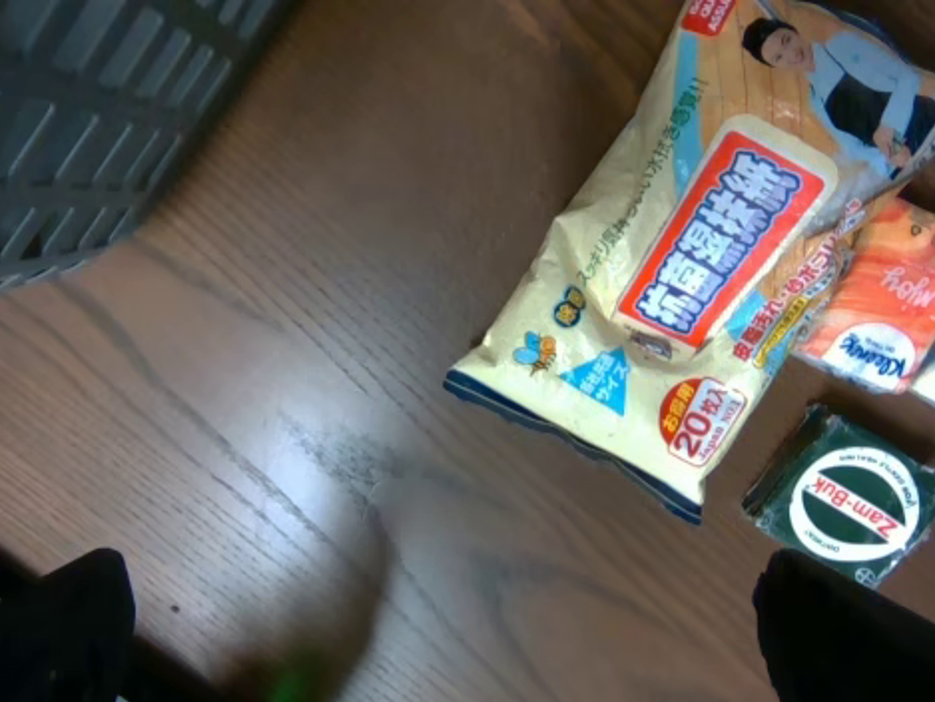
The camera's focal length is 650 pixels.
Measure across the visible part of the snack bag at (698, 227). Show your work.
Actual size ≈ 10.6 cm
Endpoints: (600, 164), (816, 304)
Apparent size = √((816 − 600)² + (304 − 164)²) = 257 px
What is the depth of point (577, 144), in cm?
29.7
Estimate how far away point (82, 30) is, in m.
0.170
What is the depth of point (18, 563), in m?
0.363
